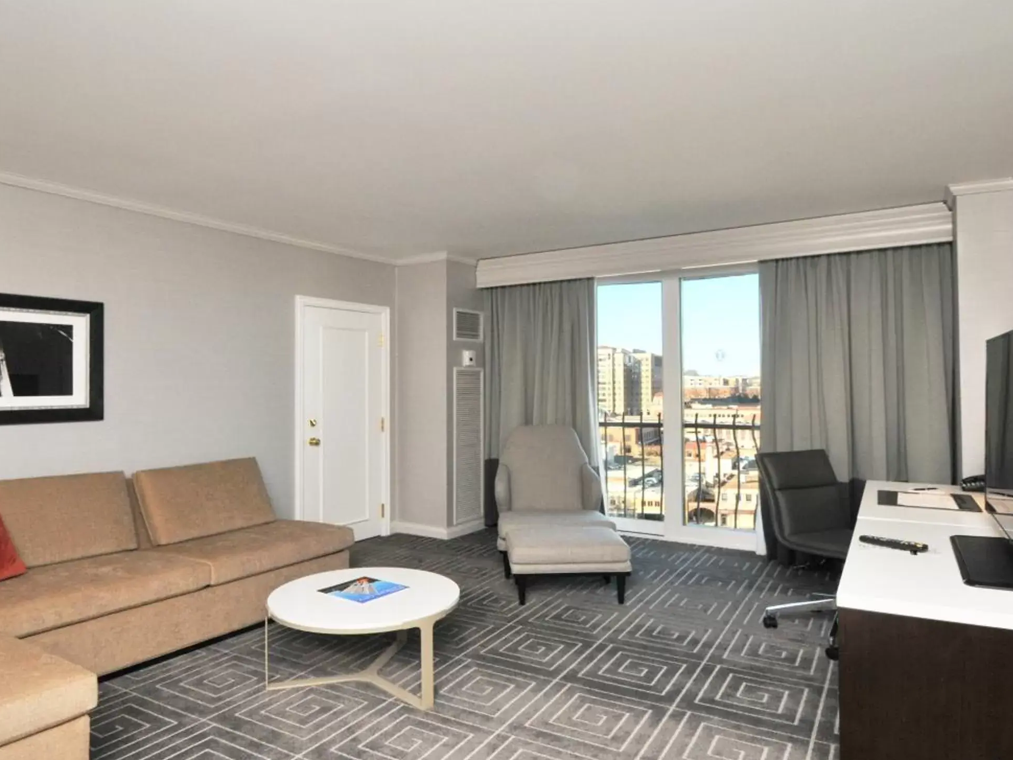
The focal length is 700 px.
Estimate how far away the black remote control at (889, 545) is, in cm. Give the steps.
Edge pixels: (857, 539), (929, 549)
Physical span across the view ≈ 25.9 cm
Span in pixels = √((929 − 857)² + (549 − 539)²) = 73 px
Depth = focal length × physical span / span in pixels = 700 × 25.9 / 73 = 248.4 cm
